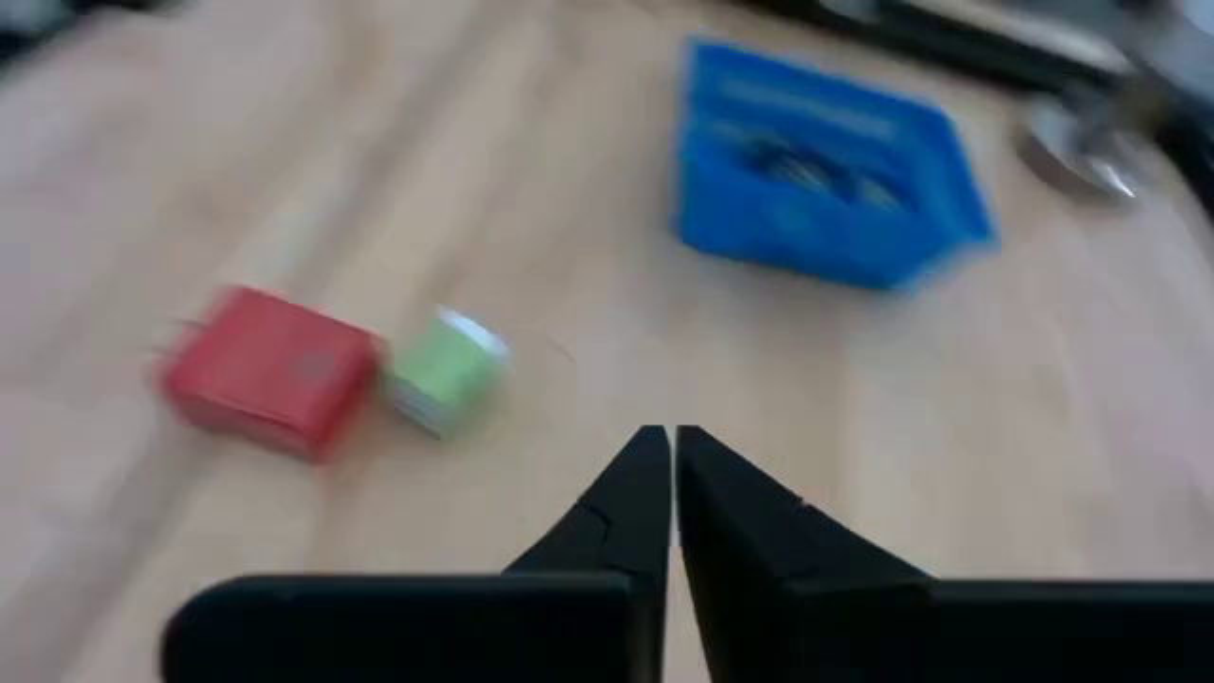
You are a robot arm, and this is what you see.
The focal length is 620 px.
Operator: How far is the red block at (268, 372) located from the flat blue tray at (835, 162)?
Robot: 312 mm.
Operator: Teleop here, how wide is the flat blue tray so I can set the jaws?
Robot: 154 mm.
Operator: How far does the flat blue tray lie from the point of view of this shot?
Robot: 358 mm.
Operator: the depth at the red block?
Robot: 202 mm.
